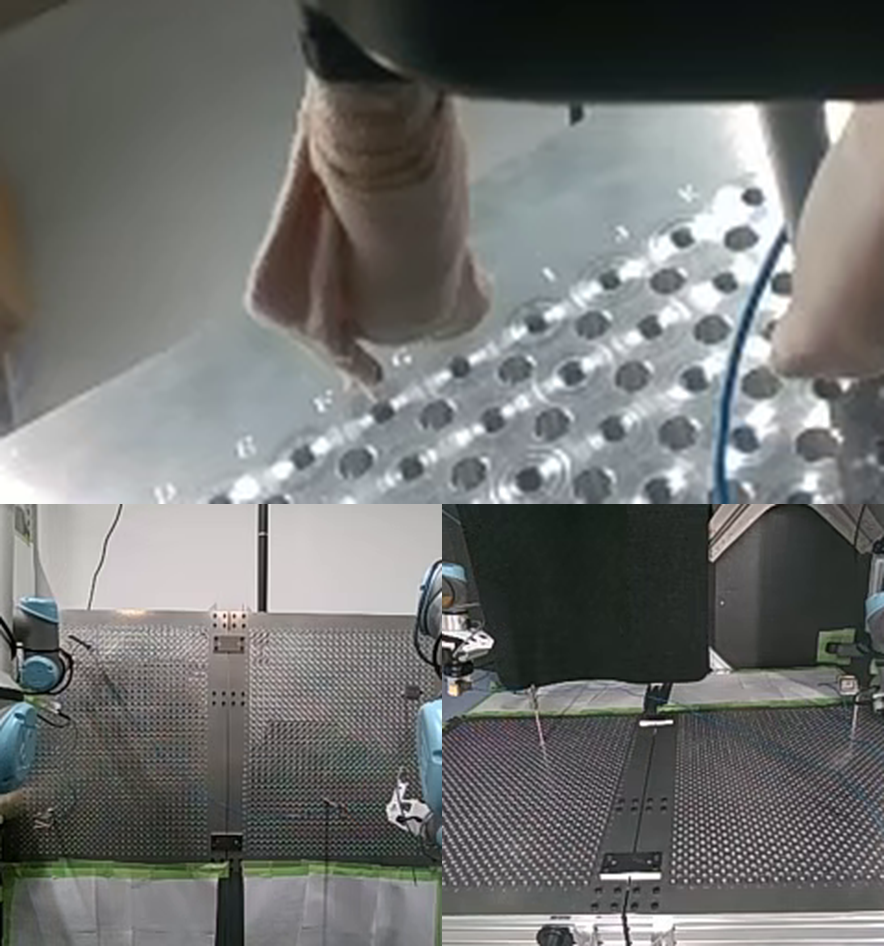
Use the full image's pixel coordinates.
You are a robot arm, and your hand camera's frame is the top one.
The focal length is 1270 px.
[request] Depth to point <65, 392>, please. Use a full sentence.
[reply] Point <65, 392> sits 152.7 centimeters from the camera.
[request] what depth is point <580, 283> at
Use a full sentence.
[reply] The camera sees point <580, 283> at a depth of 29.6 centimeters.
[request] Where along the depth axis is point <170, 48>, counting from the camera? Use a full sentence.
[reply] Point <170, 48> has a depth from the camera of 211.9 centimeters.
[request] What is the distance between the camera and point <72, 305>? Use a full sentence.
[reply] Point <72, 305> sits 166.7 centimeters from the camera.
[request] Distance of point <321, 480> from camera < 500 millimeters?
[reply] Yes
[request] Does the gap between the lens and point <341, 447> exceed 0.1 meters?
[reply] Yes
